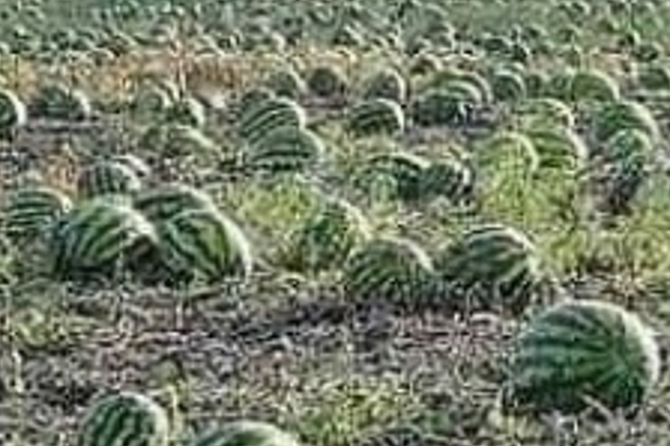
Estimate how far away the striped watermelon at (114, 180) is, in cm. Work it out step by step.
Edges: (78, 181), (142, 178)
Actual size ≈ 38.6 cm
Size in the image = √((142 - 78)² + (181 - 178)²) = 64 px
Focal length ≈ 2680 px
Depth = focal length · actual size / size in the image = 2680 · 38.6 / 64 = 1616.4 cm
